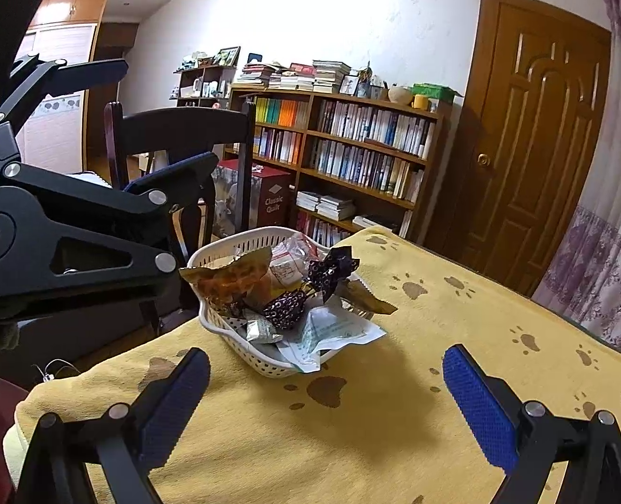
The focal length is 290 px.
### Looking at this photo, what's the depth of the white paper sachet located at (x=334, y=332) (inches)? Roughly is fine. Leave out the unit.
9

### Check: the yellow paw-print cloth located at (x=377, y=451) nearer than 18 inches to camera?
Yes.

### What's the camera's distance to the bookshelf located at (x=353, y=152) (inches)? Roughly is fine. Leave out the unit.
67

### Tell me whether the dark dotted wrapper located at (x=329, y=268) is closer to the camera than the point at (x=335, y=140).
Yes.

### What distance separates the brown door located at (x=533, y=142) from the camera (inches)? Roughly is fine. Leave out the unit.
46

